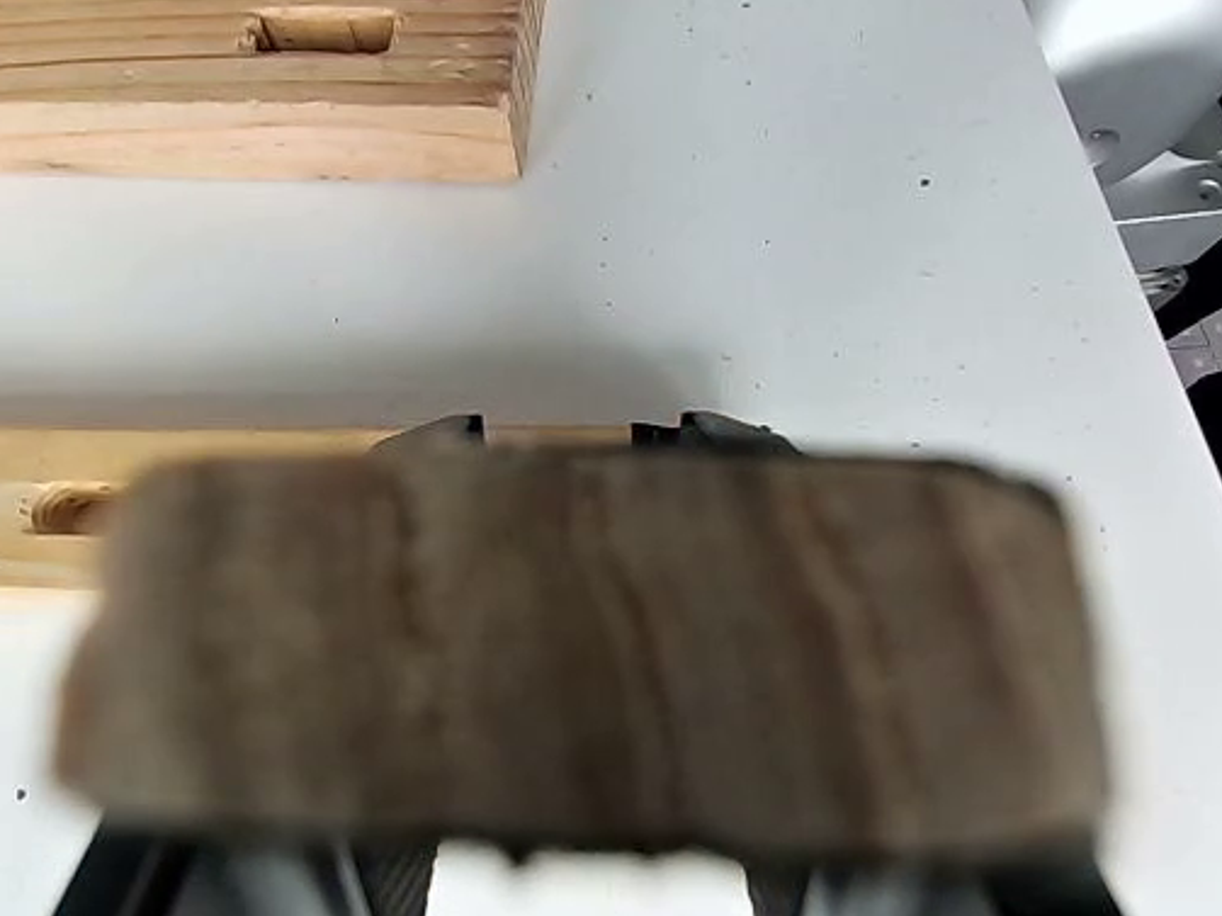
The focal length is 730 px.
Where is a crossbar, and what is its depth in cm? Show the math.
Location: (586, 642)
Endpoints: (578, 846), (590, 447)
Size in pixels = sqrt((590 - 578)^2 + (846 - 447)^2) = 399 px
Physical size ≈ 4.0 cm
Depth = focal length * physical size / size in pixels = 730 * 4.0 / 399 = 7.3 cm
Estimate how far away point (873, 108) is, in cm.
19.5
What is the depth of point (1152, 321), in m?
0.163
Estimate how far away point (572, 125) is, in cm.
20.2
